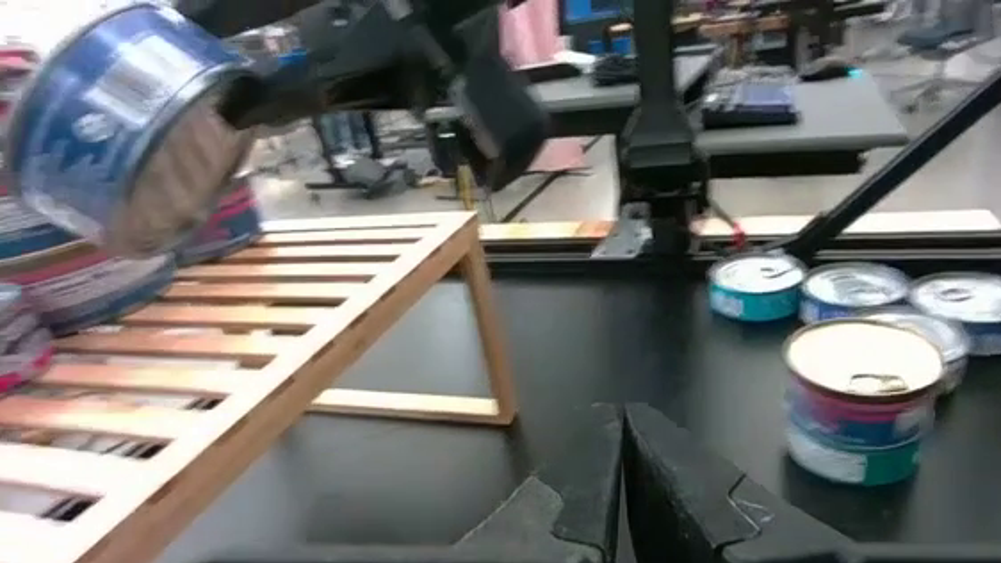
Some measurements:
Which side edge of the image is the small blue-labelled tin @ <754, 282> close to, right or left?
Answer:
right
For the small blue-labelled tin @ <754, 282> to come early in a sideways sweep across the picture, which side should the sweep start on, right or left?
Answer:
right
